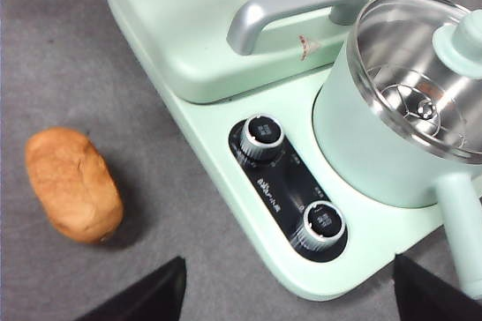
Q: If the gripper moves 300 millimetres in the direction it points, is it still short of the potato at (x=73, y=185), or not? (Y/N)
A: N
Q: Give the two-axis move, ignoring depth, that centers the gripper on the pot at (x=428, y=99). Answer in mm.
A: right: 124 millimetres / up: 5 millimetres
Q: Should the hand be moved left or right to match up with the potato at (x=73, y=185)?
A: left
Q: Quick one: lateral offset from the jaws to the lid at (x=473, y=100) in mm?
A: right: 156 millimetres
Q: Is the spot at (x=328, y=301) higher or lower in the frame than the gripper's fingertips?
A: lower
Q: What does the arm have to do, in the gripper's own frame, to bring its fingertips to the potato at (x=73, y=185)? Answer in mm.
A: left: 152 millimetres / down: 38 millimetres / forward: 156 millimetres
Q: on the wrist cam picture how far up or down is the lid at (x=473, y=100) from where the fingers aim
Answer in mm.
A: up: 7 millimetres
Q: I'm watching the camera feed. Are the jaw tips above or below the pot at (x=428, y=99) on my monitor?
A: below
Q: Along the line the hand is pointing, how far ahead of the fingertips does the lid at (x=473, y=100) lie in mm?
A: 236 millimetres
